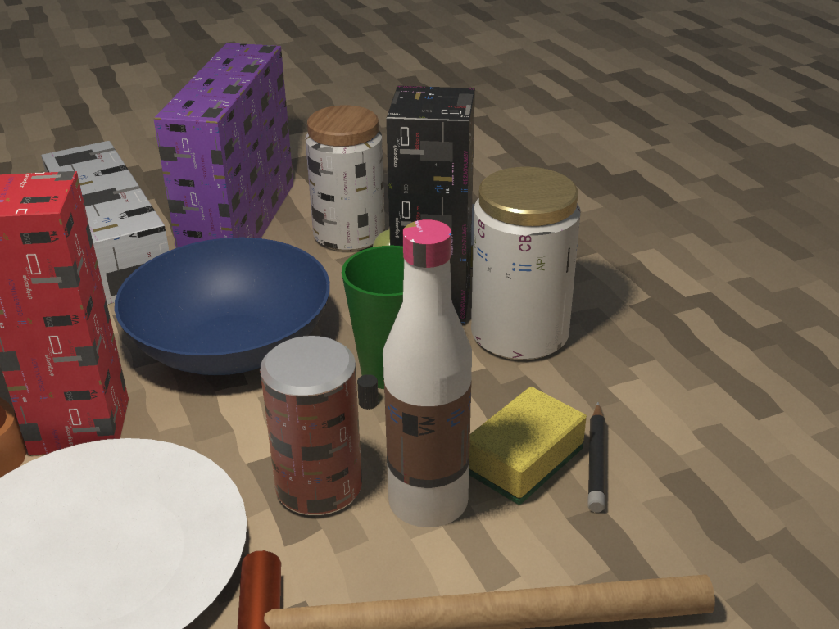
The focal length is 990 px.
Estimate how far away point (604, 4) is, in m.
1.709
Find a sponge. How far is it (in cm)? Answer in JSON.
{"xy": [525, 444], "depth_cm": 74.3}
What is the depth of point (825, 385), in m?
0.854
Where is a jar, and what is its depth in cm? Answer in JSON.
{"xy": [524, 261], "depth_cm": 82.1}
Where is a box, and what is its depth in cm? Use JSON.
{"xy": [227, 146], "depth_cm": 93.9}
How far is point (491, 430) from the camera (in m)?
0.756
